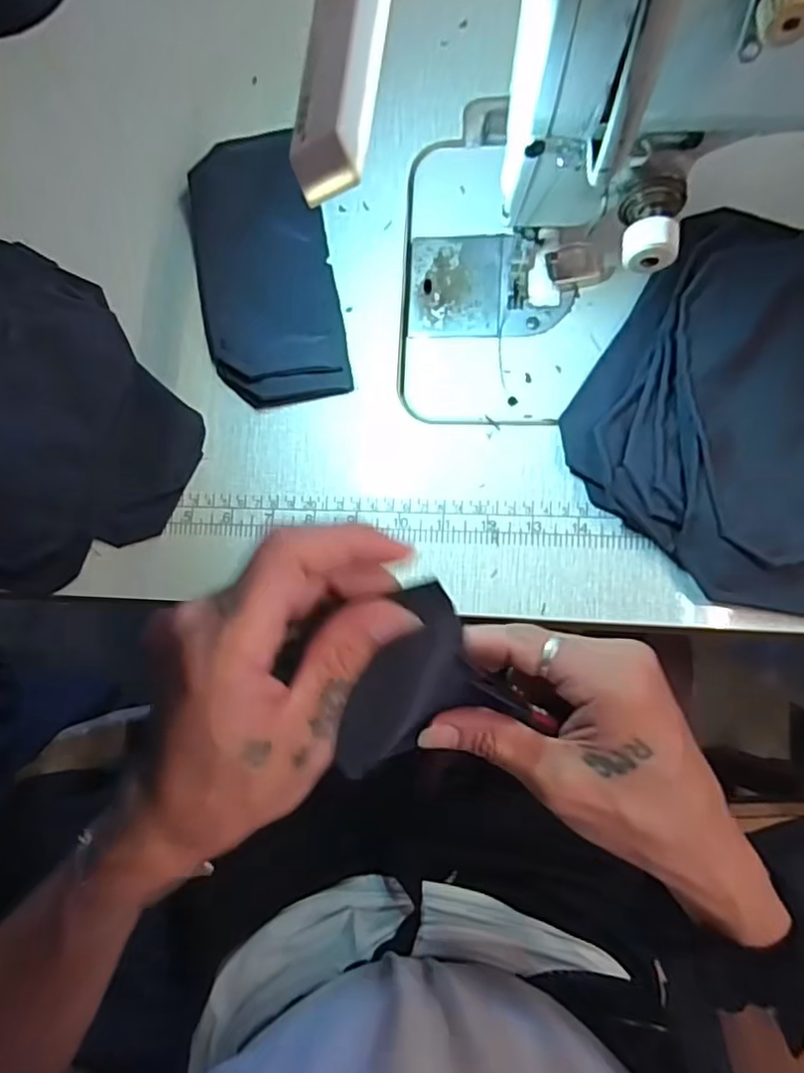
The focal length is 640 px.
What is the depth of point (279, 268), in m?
0.389
